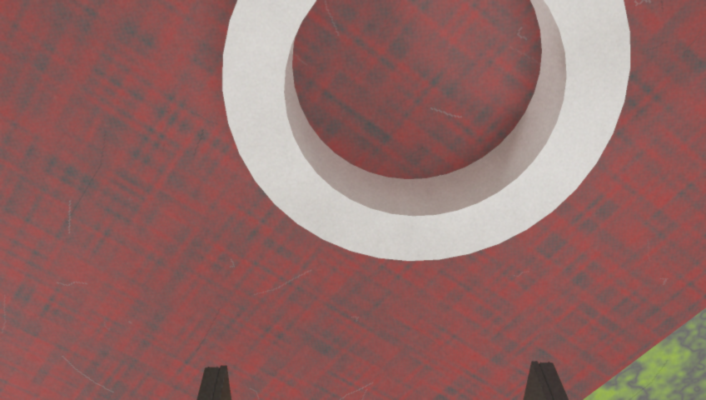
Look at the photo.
(1) Distance of pixel (119, 396) from the lens? Reply in plain English.
Solution: The camera sees pixel (119, 396) at a depth of 25.3 cm.
(2) Distance of pixel (447, 221) from the lens? Reply in plain English.
Solution: The camera sees pixel (447, 221) at a depth of 18.1 cm.
(3) Distance of pixel (679, 23) from the lens? Reply in plain English.
Solution: The camera sees pixel (679, 23) at a depth of 17.5 cm.
(4) Distance of pixel (343, 389) from the lens? Reply in plain English.
Solution: The camera sees pixel (343, 389) at a depth of 25.1 cm.
(5) Distance of pixel (489, 347) from the lens? Reply in plain English.
Solution: The camera sees pixel (489, 347) at a depth of 23.9 cm.
